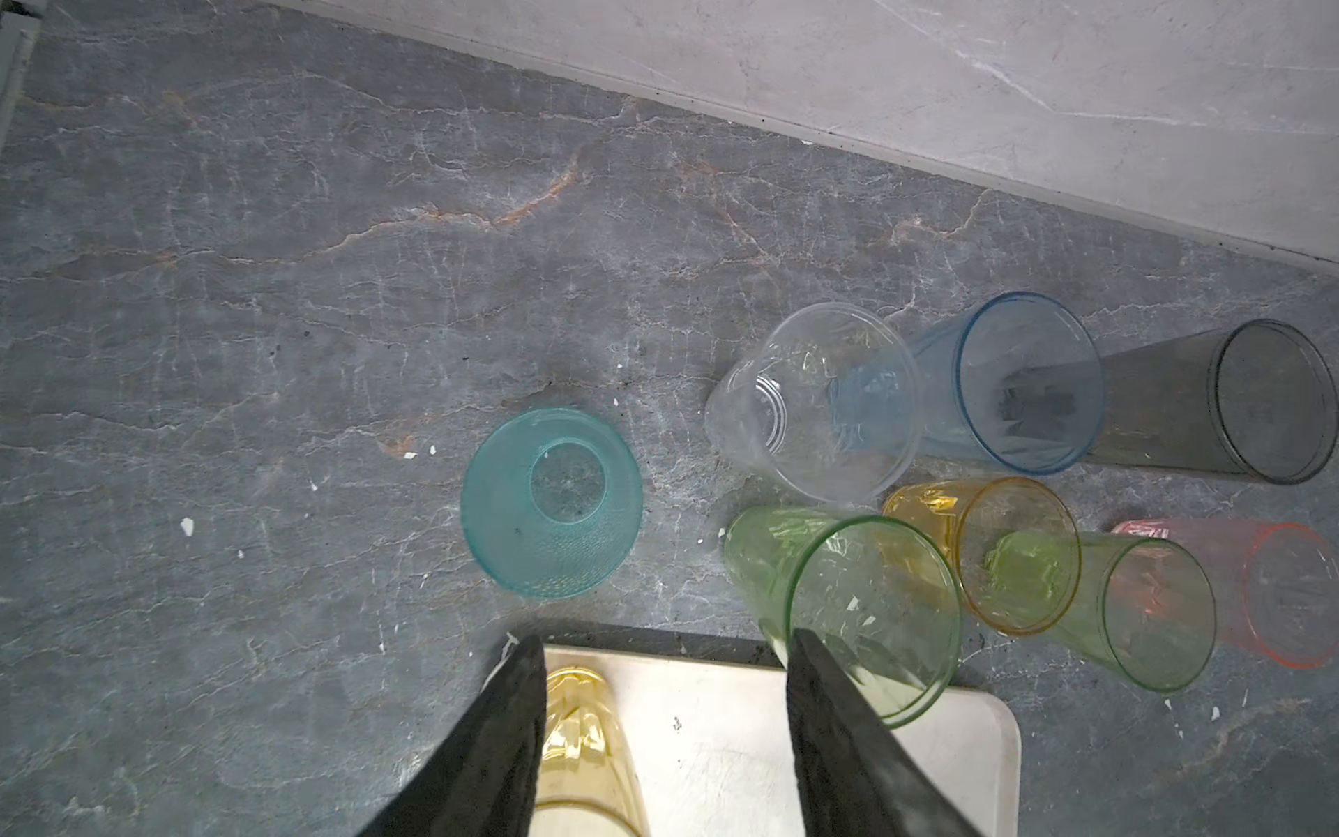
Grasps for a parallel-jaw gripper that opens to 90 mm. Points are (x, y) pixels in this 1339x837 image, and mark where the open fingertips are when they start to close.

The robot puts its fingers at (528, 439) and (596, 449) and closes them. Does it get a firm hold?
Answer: No

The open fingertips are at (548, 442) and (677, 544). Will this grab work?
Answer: No

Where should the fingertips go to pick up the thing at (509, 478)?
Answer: [[501, 419], [646, 520]]

